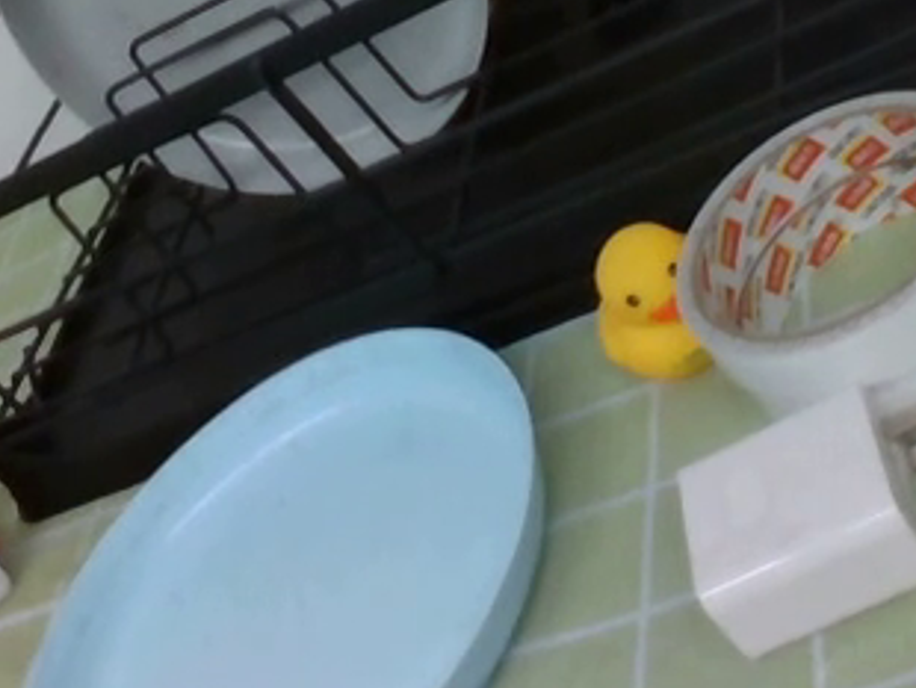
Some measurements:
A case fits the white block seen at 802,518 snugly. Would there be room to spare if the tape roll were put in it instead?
no

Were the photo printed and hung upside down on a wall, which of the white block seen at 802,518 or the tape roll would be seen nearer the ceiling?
the white block

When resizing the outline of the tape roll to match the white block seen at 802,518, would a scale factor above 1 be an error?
yes

